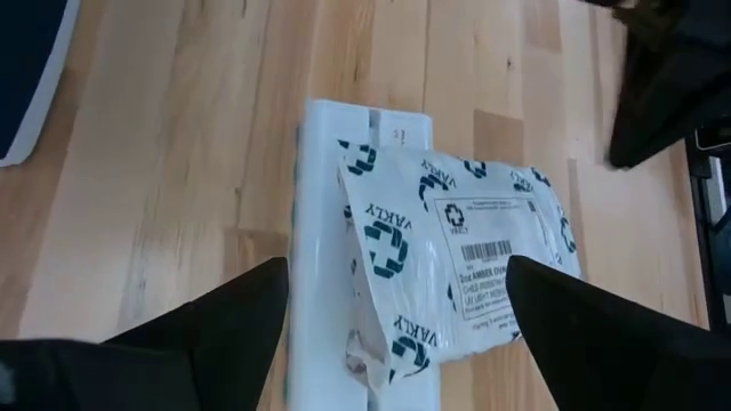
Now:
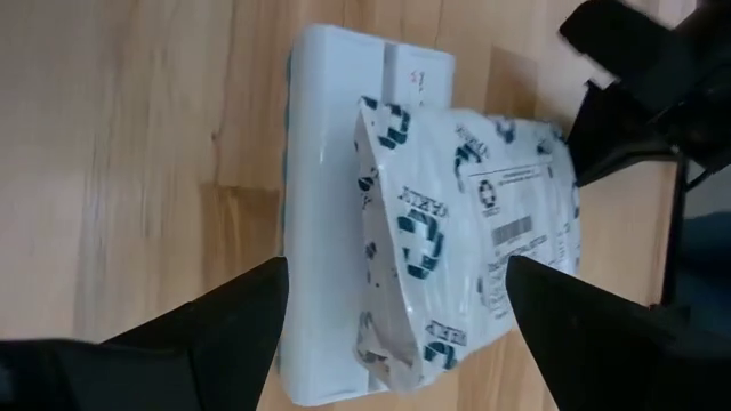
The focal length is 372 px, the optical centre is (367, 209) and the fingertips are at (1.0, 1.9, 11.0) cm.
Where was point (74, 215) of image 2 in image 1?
[123, 261]
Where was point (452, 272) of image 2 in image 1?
[419, 276]
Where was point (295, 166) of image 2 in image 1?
[299, 207]
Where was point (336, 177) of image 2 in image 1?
[329, 212]
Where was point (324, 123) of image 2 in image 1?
[320, 172]
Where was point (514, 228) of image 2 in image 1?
[489, 249]
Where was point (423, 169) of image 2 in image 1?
[388, 191]
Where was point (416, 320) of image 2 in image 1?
[384, 315]
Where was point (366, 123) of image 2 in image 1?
[338, 157]
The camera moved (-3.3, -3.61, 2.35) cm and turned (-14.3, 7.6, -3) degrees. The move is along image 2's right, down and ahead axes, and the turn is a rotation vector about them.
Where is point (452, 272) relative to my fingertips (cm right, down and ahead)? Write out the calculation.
In image 1: (419, 276)
Lens distortion: small
Corrected for the turn = (419, 276) rotated by (14.3, -7.6, 3) degrees = (368, 183)
Disparity in y = 183 - 272 = -89 px
Pixels from centre = 183 - 209 = -26 px
Depth = (focal length * move down - pixels from centre * move ahead) / disparity = (372 * (-3.61) - (-26) * 2.35) / (-89) = (-1342.92 - (-61.1)) / (-89) = -1281.82 / (-89) = 14.4 cm
Right of the camera = (x - centre x) * depth / focal length = (452 - 367) * 14.4 / 372 = 3.3 cm
Down from the camera = (y - centre y) * depth / focal length = (272 - 209) * 14.4 / 372 = 2.4 cm
Offset = (right, down, depth) - fingertips = (3.3, 2.4, 14.4) - (1.0, 1.9, 11.0) = (2.3, 0.5, 3.4) cm
If I closed now, would that point be between the fingertips? no
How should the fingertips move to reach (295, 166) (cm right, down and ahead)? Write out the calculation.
In image 1: (299, 207)
Lens distortion: small
Corrected for the turn = (299, 207) rotated by (14.3, -7.6, 3) degrees = (246, 105)
Disparity in y = 105 - 166 = -61 px
Pixels from centre = 105 - 209 = -104 px
Depth = (focal length * move down - pixels from centre * move ahead) / disparity = (372 * (-3.61) - (-104) * 2.35) / (-61) = (-1342.92 - (-244.4)) / (-61) = -1098.52 / (-61) = 18.0 cm
Right of the camera = (x - centre x) * depth / focal length = (295 - 367) * 18.0 / 372 = -3.5 cm
Down from the camera = (y - centre y) * depth / focal length = (166 - 209) * 18.0 / 372 = -2.1 cm
Offset = (right, down, depth) - fingertips = (-3.5, -2.1, 18.0) - (1.0, 1.9, 11.0) = (-4.5, -4.0, 7.0) cm
If I closed now, would that point be between the fingertips? no
